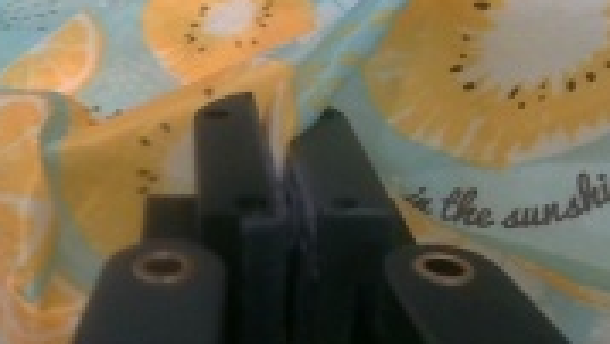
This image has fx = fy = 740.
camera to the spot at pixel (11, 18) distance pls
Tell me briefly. Roughly 201 millimeters.
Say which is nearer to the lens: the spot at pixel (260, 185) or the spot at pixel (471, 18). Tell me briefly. The spot at pixel (260, 185) sits closer.
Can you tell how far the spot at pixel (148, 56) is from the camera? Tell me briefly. That's 199 millimeters.
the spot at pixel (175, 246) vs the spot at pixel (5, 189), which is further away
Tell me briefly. Farther: the spot at pixel (5, 189)
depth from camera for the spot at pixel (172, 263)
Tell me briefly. Roughly 82 millimeters from the viewpoint.
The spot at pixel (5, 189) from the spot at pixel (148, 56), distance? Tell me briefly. Best guess: 71 millimeters.
